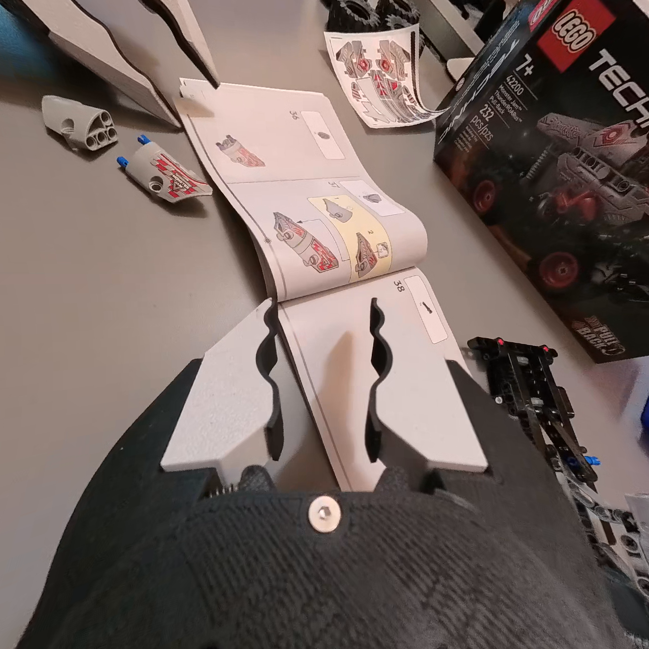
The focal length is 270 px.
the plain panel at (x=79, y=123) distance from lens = 0.151 metres
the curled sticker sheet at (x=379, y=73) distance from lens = 0.298 metres
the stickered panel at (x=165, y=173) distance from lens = 0.159 metres
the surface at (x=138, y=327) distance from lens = 0.140 metres
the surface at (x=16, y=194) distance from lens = 0.141 metres
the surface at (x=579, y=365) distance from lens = 0.256 metres
